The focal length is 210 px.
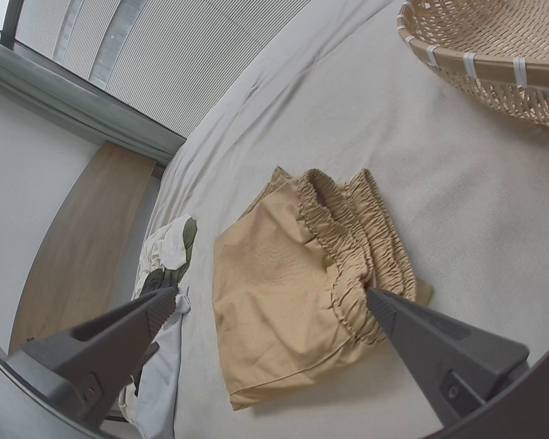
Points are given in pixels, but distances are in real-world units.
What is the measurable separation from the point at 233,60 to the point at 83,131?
1089 mm

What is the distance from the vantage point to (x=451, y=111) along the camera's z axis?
0.14 m

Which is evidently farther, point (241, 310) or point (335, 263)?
point (241, 310)

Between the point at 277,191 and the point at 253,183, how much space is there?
13.1cm

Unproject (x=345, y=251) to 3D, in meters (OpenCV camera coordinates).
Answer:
(0.060, 0.028, 0.174)

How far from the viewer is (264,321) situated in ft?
0.63

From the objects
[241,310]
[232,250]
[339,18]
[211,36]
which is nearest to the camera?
[241,310]

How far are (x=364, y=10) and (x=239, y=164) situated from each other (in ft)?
1.51

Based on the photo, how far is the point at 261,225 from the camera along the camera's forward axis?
260 millimetres

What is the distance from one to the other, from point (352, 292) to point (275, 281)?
0.12 metres

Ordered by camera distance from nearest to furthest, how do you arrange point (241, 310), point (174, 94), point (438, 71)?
point (438, 71), point (241, 310), point (174, 94)

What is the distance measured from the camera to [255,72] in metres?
0.69

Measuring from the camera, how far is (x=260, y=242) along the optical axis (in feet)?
0.83

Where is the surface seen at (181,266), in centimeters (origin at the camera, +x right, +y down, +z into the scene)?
(-23.1, 12.4, 49.6)

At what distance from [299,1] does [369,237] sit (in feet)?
4.11

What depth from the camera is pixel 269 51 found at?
678 millimetres

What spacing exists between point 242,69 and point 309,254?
119.8 cm

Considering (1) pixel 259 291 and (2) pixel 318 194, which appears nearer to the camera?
(2) pixel 318 194

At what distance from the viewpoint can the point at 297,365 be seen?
14.5cm

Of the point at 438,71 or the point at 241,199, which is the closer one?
the point at 438,71

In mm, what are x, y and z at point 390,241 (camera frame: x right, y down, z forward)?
(90, 19, 152)

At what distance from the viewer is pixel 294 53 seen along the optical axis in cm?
46.7

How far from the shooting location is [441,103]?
153 mm
